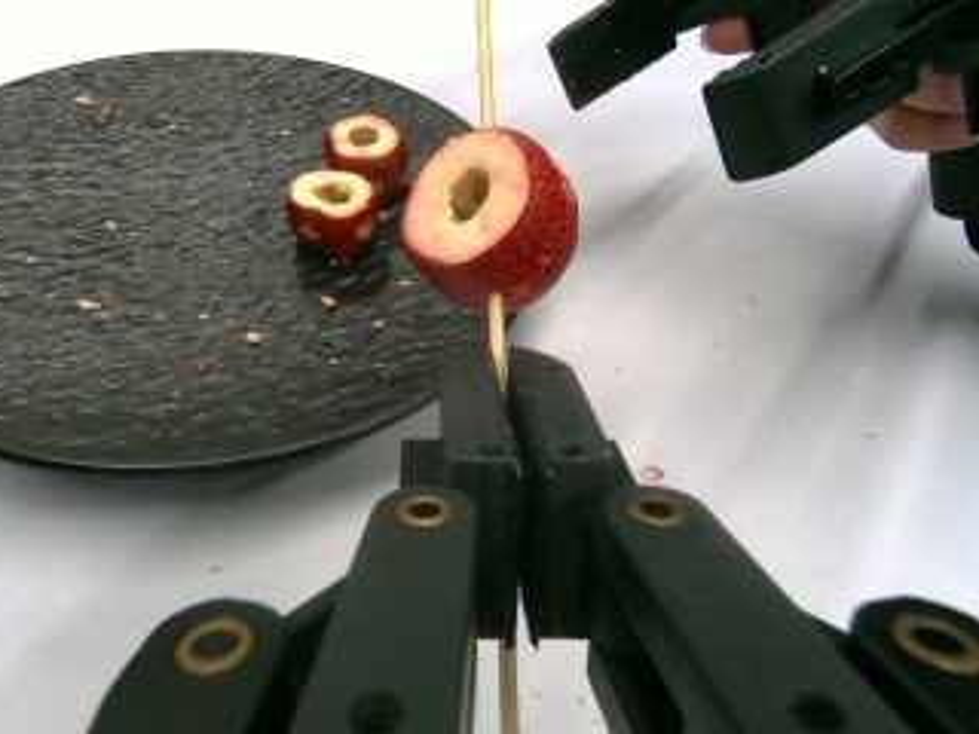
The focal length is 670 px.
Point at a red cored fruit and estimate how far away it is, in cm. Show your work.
Pixel: (491, 227)
Opposite edges: (432, 282), (553, 161)
Span in the image = sqrt((553 - 432)^2 + (282 - 161)^2) = 171 px
Actual span: about 2.4 cm
Distance = focal length * actual span / span in the image = 670 * 2.4 / 171 = 9.4 cm
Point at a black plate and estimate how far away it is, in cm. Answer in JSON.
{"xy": [59, 255], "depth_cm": 20.3}
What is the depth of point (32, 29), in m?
0.322
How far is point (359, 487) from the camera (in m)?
0.174
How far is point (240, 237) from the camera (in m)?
0.222
